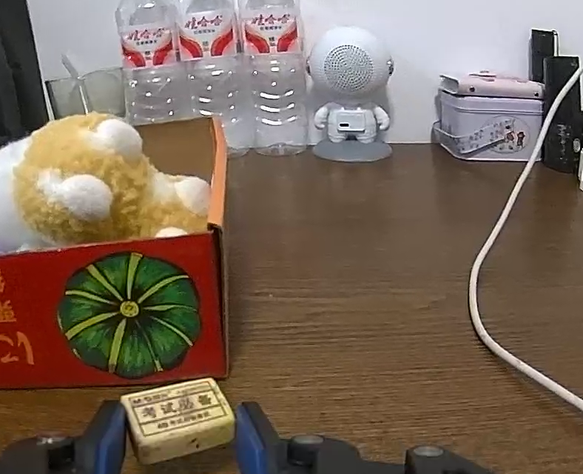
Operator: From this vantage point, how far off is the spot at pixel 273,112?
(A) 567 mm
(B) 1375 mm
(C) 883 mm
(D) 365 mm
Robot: (A)
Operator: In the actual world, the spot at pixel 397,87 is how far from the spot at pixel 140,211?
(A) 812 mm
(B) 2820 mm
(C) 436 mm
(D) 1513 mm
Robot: (C)
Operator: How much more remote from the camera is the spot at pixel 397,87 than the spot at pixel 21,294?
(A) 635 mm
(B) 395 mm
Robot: (B)
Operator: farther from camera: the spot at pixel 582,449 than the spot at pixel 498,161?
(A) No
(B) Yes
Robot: (A)
